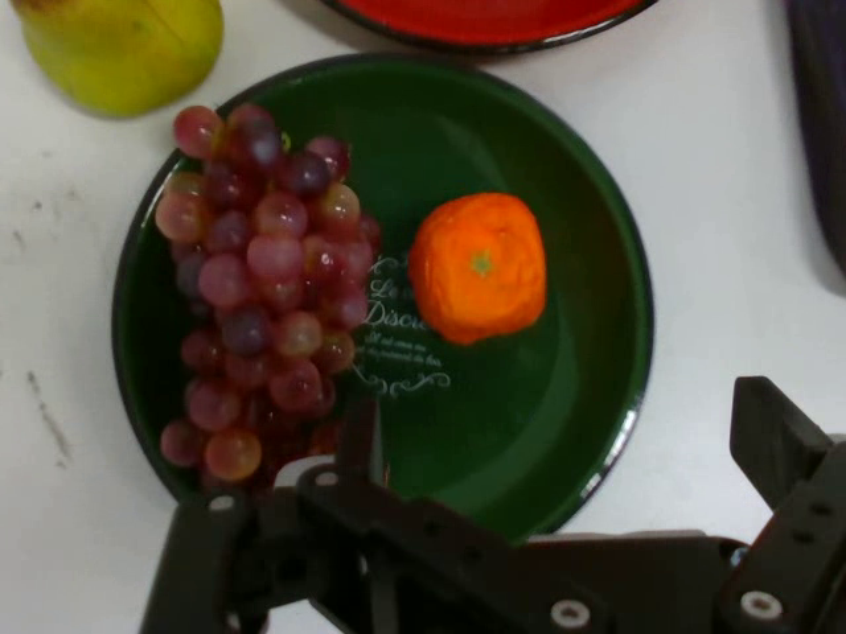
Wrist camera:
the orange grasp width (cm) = 5.4
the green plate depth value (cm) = 34.9
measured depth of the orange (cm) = 31.0
